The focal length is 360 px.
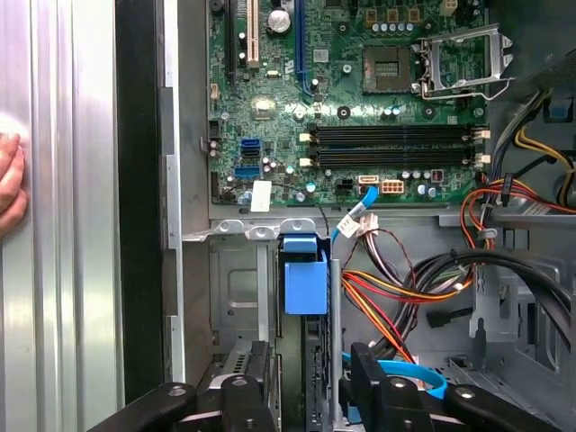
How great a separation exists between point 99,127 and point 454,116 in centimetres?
32.9

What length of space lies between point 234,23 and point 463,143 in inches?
8.87

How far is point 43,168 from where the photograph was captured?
0.34m

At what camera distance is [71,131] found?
0.34 meters

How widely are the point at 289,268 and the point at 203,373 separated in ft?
0.50

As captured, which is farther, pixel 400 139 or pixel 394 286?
pixel 400 139

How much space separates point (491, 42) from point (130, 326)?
1.098 ft

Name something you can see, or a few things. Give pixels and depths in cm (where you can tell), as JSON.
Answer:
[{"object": "green board", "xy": [360, 81], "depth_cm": 31.2}, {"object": "blue cable", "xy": [406, 370]}]

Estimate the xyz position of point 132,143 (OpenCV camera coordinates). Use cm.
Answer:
(-7.1, -3.5, 16.1)

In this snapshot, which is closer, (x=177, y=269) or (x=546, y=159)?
(x=177, y=269)

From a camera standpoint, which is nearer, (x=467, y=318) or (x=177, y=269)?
(x=177, y=269)

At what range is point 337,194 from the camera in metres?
0.31

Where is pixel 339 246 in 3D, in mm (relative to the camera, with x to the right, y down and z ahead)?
(47, 23, 325)

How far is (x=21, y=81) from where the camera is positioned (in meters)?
0.34

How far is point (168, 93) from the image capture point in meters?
0.17

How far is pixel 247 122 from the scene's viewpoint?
31.5 centimetres

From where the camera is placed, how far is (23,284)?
34.3 centimetres

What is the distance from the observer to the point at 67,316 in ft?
1.12
